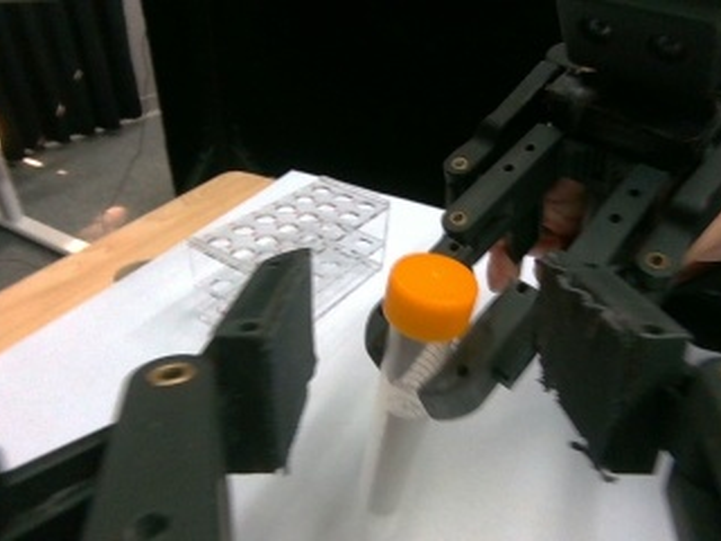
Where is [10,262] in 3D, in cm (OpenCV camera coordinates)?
(-105.2, -2.4, 150.6)

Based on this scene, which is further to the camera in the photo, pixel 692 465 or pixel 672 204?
pixel 672 204

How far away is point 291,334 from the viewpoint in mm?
84

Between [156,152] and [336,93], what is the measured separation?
4.434 feet

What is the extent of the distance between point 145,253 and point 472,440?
1.222 feet

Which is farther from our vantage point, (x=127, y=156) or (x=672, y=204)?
(x=127, y=156)

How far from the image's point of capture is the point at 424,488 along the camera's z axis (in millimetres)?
286

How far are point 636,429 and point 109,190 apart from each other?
213.7 centimetres

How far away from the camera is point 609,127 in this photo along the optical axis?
0.150 m

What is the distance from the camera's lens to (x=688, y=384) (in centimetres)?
7.0

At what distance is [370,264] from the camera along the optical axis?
469 mm

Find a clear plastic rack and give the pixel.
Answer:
(298, 231)

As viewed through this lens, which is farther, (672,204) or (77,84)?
(77,84)

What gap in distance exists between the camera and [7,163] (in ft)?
6.669

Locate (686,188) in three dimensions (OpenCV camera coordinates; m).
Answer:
(0.090, -0.023, 0.131)

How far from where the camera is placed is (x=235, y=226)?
384 mm

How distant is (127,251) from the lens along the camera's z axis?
508 mm

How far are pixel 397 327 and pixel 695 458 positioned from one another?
64 mm
